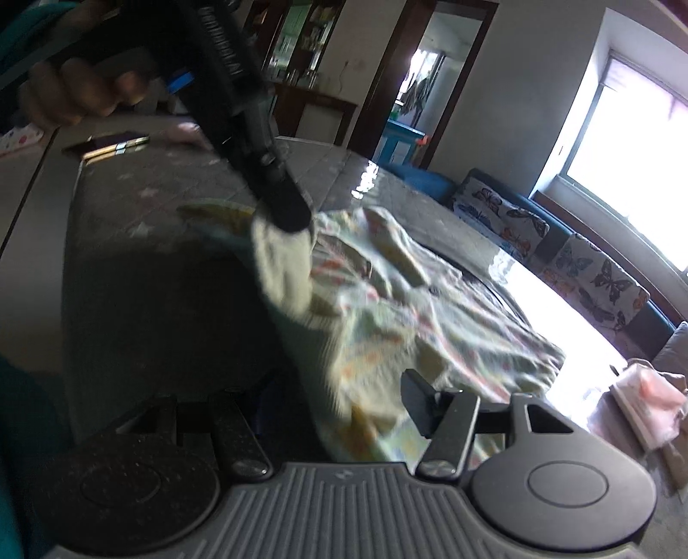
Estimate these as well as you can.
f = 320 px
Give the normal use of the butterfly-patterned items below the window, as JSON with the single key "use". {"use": "supporting the back while sitting"}
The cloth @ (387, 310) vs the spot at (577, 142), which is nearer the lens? The cloth @ (387, 310).
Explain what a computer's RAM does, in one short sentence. RAM temporarily holds the data and programs a computer is currently using.
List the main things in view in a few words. Patterned cloth, table, sofa, cushions, window, black grippers
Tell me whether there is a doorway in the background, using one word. Yes
